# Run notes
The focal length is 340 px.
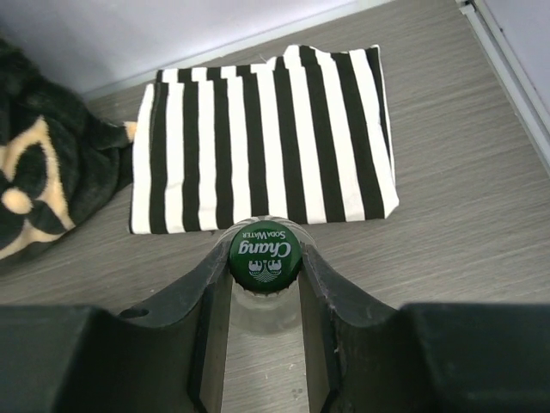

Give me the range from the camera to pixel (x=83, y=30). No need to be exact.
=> 0.38 m
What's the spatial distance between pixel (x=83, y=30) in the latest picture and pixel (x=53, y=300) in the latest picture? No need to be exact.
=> 0.31 m
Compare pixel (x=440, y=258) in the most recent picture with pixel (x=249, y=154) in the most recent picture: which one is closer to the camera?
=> Pixel (x=440, y=258) in the most recent picture
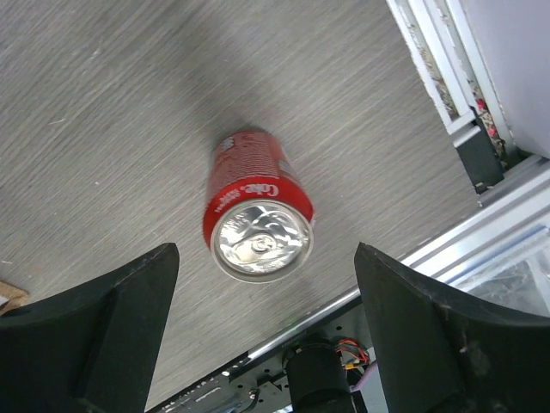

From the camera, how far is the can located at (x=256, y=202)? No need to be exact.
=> 0.17 m
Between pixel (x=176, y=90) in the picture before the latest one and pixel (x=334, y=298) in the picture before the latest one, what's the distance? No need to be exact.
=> 0.39 m
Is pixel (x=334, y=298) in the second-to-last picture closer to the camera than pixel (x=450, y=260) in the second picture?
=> Yes
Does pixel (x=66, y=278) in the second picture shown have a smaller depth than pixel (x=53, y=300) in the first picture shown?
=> Yes
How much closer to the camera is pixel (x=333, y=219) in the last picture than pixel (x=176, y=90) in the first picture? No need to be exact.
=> 0.10 m
